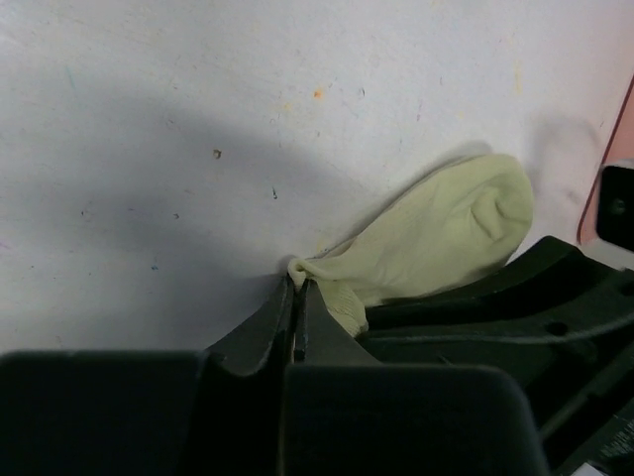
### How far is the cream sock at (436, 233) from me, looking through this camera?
19.2 cm

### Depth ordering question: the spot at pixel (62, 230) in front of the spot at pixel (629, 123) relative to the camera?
Yes

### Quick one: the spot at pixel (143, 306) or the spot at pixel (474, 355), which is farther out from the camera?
The spot at pixel (474, 355)

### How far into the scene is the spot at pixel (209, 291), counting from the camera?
13.3 cm

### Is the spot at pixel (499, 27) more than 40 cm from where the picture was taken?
No

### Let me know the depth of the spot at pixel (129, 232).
11.2 cm

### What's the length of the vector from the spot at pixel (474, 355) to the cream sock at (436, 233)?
6.5 cm

